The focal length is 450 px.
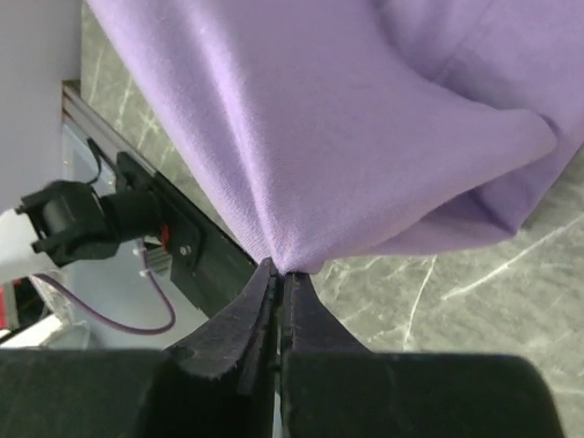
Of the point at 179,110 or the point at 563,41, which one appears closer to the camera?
the point at 179,110

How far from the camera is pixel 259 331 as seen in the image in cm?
8.6

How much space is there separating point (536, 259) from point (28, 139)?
744mm

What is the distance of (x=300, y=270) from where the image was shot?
0.422 ft

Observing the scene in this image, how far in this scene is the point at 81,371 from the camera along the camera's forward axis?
33 millimetres

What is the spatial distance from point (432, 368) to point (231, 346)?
50mm

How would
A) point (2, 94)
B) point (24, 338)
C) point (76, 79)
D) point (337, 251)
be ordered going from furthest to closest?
point (24, 338) → point (76, 79) → point (2, 94) → point (337, 251)

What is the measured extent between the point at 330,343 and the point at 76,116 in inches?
29.05

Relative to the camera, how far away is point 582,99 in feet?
0.75

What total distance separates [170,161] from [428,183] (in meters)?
0.43

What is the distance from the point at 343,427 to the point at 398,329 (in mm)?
352

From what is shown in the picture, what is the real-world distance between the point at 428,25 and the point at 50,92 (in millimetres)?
635

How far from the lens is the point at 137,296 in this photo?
713mm

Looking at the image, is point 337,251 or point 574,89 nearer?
point 337,251

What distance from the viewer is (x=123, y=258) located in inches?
28.13

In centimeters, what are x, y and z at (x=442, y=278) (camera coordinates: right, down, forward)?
(10.8, 4.3, 32.5)

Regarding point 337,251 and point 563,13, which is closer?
point 337,251

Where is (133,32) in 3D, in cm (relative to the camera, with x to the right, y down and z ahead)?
(-6.9, -8.1, 19.5)

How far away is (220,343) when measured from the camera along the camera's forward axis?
0.260ft

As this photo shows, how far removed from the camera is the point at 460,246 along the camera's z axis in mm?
264

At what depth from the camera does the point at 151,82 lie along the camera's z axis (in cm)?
18.7

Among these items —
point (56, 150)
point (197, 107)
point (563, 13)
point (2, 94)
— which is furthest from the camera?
point (56, 150)

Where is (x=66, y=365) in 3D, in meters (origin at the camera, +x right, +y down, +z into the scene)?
(-0.017, 0.011, 0.034)
